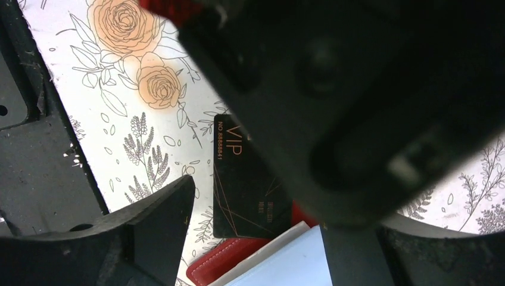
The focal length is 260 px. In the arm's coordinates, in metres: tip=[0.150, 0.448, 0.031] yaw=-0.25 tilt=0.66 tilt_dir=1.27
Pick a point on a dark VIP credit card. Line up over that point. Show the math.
Dark VIP credit card: at (253, 202)
Going straight down, the gripper lands at: (252, 165)
Error right in the picture ≈ 0.001 m
Error up in the picture ≈ -0.027 m
Picture right, in the arm's axes = (cos(yaw), sin(yaw)) = (cos(-0.25), sin(-0.25)) = (0.969, -0.247)
Picture up, in the arm's axes = (-sin(yaw), cos(yaw)) = (0.247, 0.969)
Move = error right × picture right + error up × picture up = 0.001 × (0.969, -0.247) + (-0.027) × (0.247, 0.969) = (-0.006, -0.026) m
Target = tip + move = (0.150, 0.448) + (-0.006, -0.026) = (0.144, 0.422) m
Length of the move = √((-0.006)² + (-0.026)²) = 0.027 m
Lined up before the move (within 0.02 m)? 0.027 ≥ 0.02, so no
